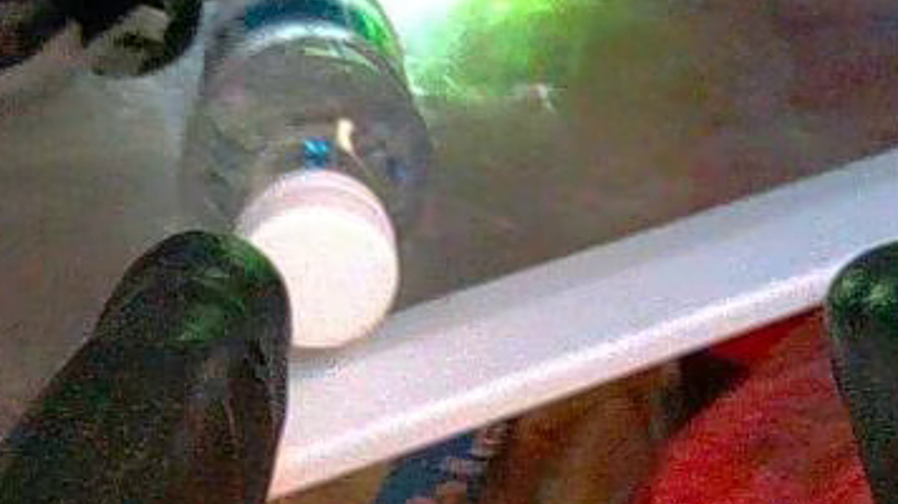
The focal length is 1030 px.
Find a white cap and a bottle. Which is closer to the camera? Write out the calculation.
White cap: at (321, 225), depth ≈ 17.7 cm
Bottle: at (303, 142), depth ≈ 19.9 cm
Compare the depths: 17.7 < 19.9
Answer: white cap
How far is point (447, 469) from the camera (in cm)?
34.2
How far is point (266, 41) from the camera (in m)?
0.213
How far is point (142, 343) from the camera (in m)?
0.077
